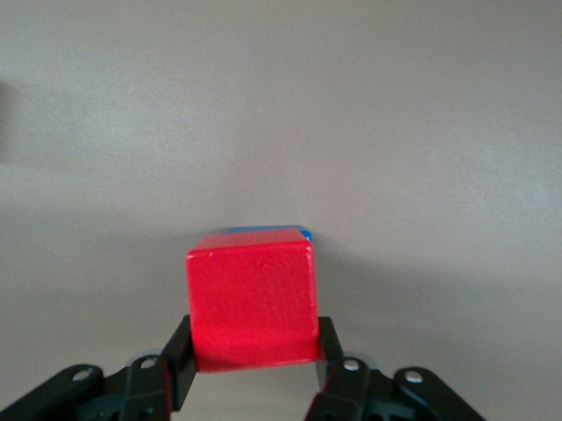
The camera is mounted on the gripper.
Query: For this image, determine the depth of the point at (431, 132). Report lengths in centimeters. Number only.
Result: 22.8
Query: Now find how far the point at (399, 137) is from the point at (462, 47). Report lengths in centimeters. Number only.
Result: 7.5
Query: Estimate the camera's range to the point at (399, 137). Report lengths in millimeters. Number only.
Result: 227
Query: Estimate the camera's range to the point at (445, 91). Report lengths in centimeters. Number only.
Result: 22.7
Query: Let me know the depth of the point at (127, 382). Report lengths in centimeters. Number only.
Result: 10.7
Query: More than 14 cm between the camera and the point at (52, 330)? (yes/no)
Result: yes
